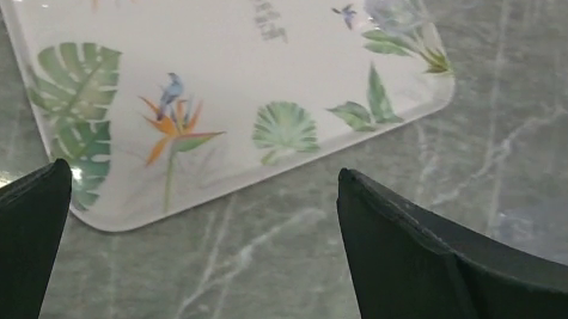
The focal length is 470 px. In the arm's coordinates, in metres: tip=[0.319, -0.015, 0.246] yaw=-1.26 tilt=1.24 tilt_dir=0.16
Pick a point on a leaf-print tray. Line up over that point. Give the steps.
Leaf-print tray: pixel (187, 81)
Where the gripper would land: (86, 234)
Gap right in the image: about 0.070 m
Gap up in the image: about 0.132 m
Image right, in the arm's axes = (cos(yaw), sin(yaw)) = (cos(-1.26), sin(-1.26)) = (0.306, -0.952)
Image up, in the arm's axes = (-sin(yaw), cos(yaw)) = (0.952, 0.306)
Move = gap right * image right + gap up * image up = 0.070 * (0.306, -0.952) + 0.132 * (0.952, 0.306) = (0.147, -0.026) m
Target = tip + move = (0.319, -0.015) + (0.147, -0.026) = (0.466, -0.041) m
Length of the move = sqrt(0.147^2 + (-0.026)^2) = 0.149 m
Lined up already (within 0.02 m)? 0.149 >= 0.02, so no
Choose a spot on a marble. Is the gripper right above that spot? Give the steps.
Marble: pixel (226, 294)
Where the gripper would land: (86, 234)
Gap right in the image: about 0.117 m
Gap up in the image: about -0.043 m
Image right, in the arm's axes = (cos(yaw), sin(yaw)) = (cos(-1.26), sin(-1.26)) = (0.306, -0.952)
Image up, in the arm's axes = (-sin(yaw), cos(yaw)) = (0.952, 0.306)
Move = gap right * image right + gap up * image up = 0.117 * (0.306, -0.952) + (-0.043) * (0.952, 0.306) = (-0.005, -0.125) m
Target = tip + move = (0.319, -0.015) + (-0.005, -0.125) = (0.314, -0.140) m
Length of the move = sqrt((-0.005)^2 + (-0.125)^2) = 0.125 m
Lined up (within 0.02 m)? 0.125 >= 0.02, so no
